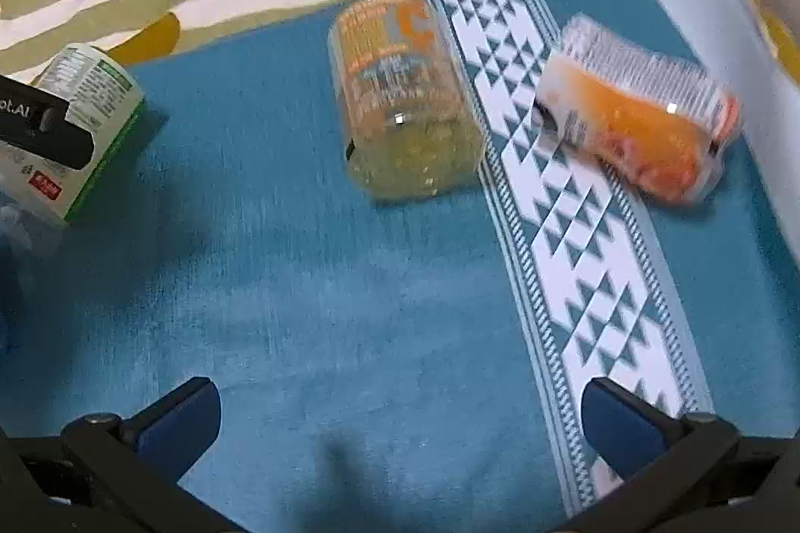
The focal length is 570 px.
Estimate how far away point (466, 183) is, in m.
0.263
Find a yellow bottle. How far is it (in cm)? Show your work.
Position in the image: (411, 133)
Endpoints: (339, 104), (466, 85)
Size in pixels = √((466 - 339)² + (104 - 85)²) = 128 px
Real size ≈ 5.4 cm
Distance from the camera = focal length × real size / size in pixels = 570 × 5.4 / 128 = 24.0 cm
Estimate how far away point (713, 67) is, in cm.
26.0
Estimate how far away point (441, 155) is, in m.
0.237
